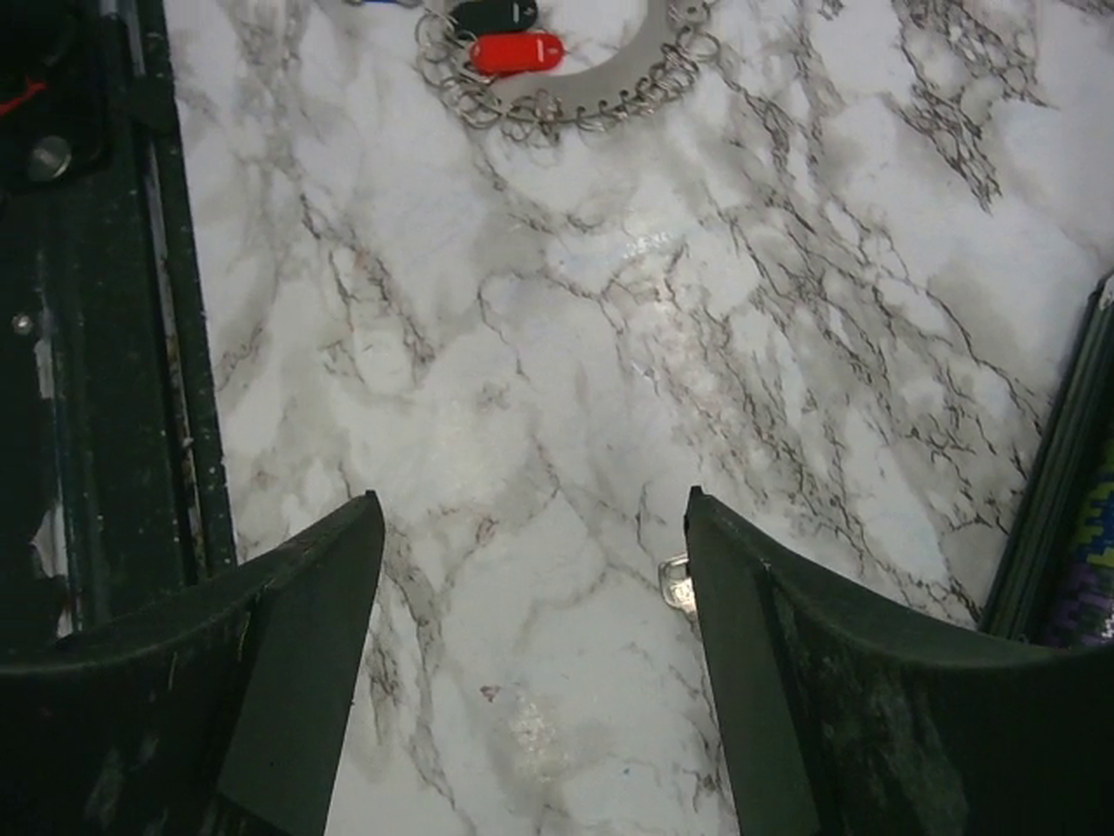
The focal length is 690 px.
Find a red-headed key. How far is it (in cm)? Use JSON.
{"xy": [524, 51], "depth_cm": 35.0}
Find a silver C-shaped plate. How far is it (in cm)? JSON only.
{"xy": [597, 87], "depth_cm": 34.2}
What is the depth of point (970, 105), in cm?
30.8
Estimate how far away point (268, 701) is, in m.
0.091
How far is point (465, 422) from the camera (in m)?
0.319
